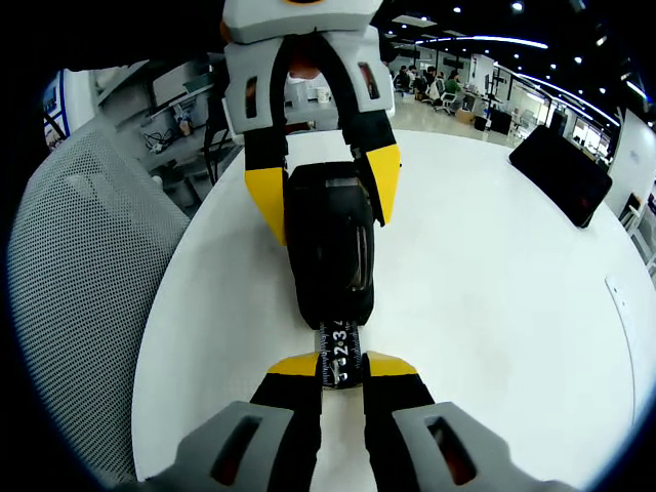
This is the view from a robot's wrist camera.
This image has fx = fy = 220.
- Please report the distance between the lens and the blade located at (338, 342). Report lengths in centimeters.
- 11.6 centimeters
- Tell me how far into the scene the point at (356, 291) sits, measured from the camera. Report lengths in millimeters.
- 113 millimeters
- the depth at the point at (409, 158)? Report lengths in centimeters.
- 31.1 centimeters
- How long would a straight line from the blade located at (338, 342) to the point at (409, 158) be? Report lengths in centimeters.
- 30.3 centimeters
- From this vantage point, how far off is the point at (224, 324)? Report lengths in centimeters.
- 14.0 centimeters
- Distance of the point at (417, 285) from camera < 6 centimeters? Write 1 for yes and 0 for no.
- 0
